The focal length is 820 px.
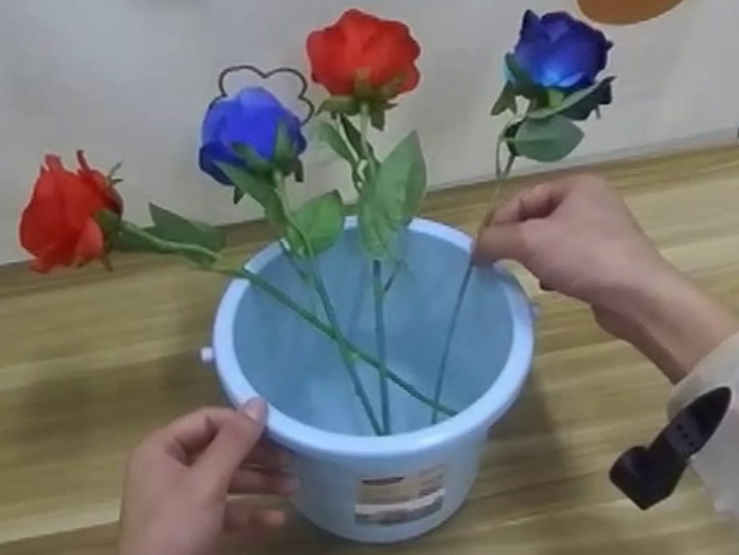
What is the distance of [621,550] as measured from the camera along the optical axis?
56.3 cm

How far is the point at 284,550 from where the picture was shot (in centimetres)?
56.6

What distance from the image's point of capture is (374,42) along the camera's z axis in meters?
0.566

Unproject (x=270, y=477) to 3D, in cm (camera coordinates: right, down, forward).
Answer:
(-5.9, 11.8, 47.7)

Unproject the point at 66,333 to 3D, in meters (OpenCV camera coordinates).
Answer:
(-0.270, 0.049, 0.711)

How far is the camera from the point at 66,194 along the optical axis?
0.482 metres

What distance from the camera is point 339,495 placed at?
51.5 centimetres

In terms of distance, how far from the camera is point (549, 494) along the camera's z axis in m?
0.595

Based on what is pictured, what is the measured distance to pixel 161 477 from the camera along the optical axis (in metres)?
0.421

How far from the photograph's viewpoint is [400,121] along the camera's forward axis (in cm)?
71.8

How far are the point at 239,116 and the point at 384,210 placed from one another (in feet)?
0.381

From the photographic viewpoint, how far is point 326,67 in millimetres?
575

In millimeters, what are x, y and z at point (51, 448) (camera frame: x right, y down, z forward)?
(-255, 136, 631)
